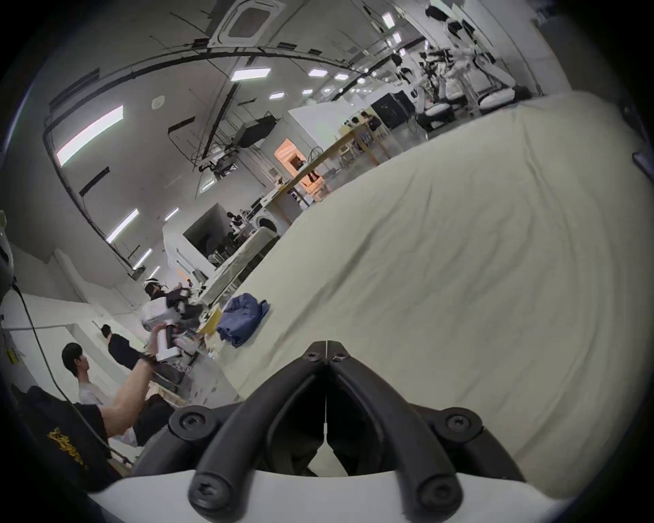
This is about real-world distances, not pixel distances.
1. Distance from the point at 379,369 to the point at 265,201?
286.6 cm
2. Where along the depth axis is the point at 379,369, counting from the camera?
19.4 cm
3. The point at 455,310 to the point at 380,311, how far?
10.6 cm
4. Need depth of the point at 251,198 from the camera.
738.2 cm
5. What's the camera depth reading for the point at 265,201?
269.1 cm
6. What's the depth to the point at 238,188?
712.5 cm
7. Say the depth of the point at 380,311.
26.0 cm
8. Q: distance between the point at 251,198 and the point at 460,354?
840.5 cm
